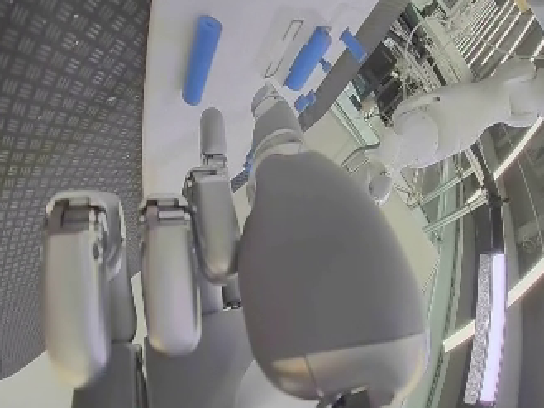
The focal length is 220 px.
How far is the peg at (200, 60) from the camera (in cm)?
12.3
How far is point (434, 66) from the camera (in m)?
0.66
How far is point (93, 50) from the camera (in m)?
0.09
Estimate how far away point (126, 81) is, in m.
0.12
